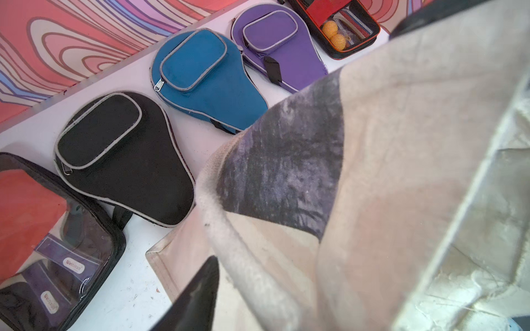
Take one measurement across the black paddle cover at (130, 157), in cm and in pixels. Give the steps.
Physical span ≈ 19.4 cm
Edge pixels: (112, 204), (153, 101)
Span in the image = √((153 - 112)² + (204 - 101)²) = 111 px
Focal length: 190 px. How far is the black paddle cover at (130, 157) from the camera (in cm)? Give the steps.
Depth = focal length × physical span / span in the image = 190 × 19.4 / 111 = 33.2 cm
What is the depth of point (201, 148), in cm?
38.8
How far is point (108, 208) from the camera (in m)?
0.337
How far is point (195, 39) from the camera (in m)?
0.401
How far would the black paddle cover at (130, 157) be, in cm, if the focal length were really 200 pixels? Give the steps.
Depth = focal length × physical span / span in the image = 200 × 19.4 / 111 = 35.0 cm
